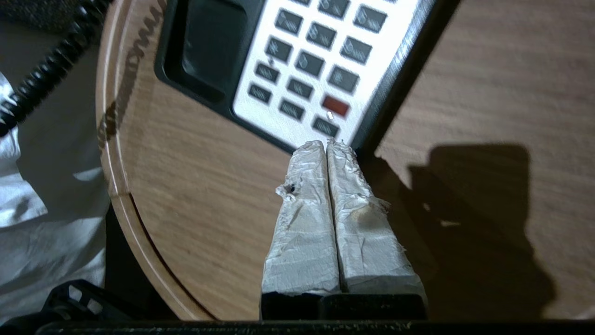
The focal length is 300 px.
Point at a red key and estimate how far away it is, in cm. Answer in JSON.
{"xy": [334, 105], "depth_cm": 15.2}
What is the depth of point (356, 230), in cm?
8.1
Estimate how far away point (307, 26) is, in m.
0.151
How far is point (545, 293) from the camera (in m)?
0.154
